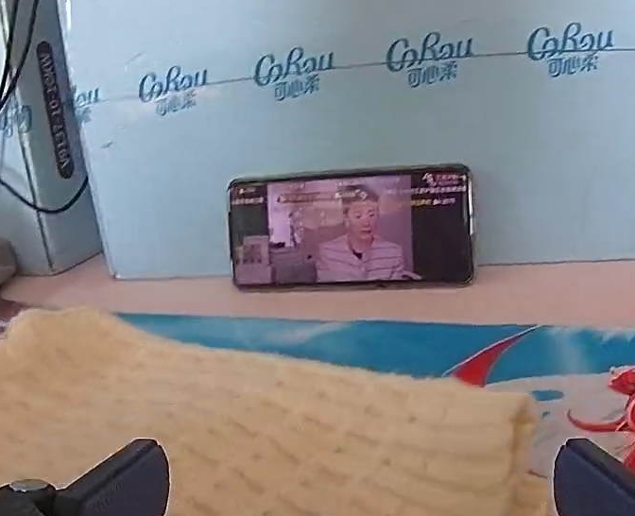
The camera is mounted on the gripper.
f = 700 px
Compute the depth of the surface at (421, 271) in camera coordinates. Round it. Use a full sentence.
From the viewpoint of this photo, the surface at (421, 271) is 0.45 m away.
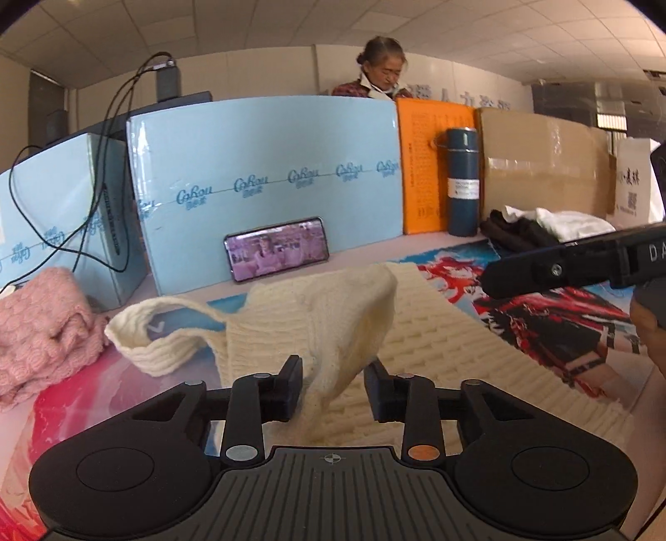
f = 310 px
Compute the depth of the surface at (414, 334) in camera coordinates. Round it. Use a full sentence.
From the viewpoint of this photo, the surface at (414, 334) is 0.27 m away.
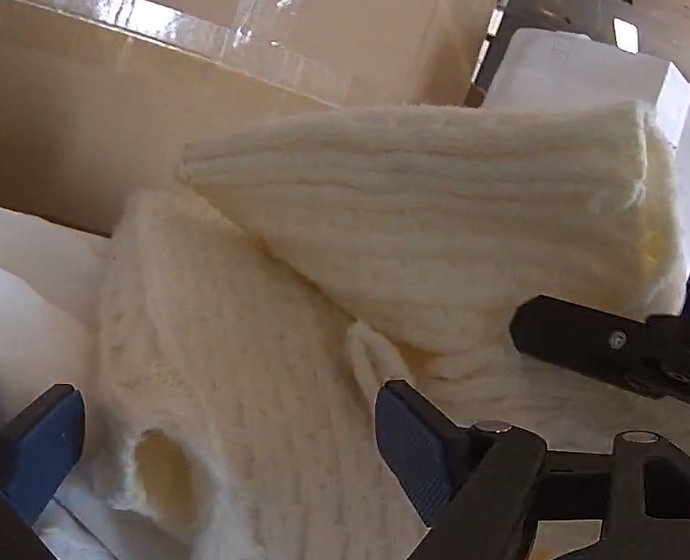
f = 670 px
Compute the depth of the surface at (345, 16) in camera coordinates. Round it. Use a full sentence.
From the viewpoint of this photo, the surface at (345, 16) is 0.44 m away.
